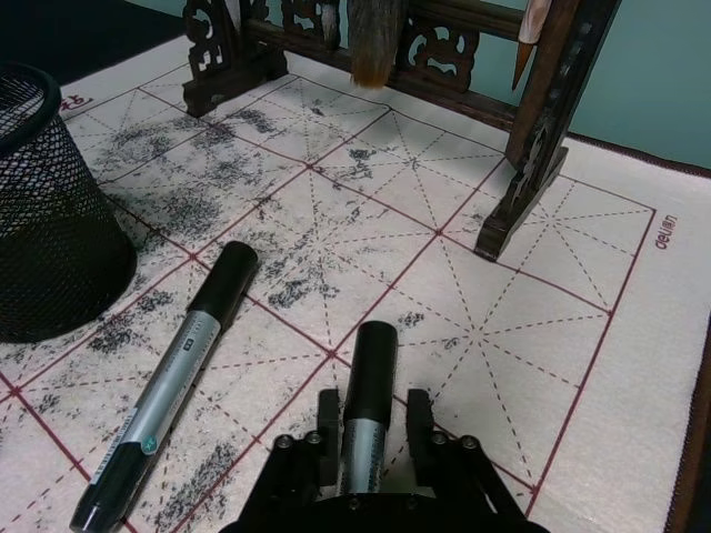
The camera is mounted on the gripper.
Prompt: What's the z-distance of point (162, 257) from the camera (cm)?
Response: 24.0 cm.

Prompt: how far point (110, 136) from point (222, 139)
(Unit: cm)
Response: 8.4 cm.

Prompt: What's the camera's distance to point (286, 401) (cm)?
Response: 18.7 cm.

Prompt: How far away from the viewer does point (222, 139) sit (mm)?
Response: 317 mm.

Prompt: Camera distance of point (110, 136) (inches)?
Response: 12.6 in.

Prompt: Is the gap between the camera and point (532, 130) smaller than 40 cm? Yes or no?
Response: Yes.

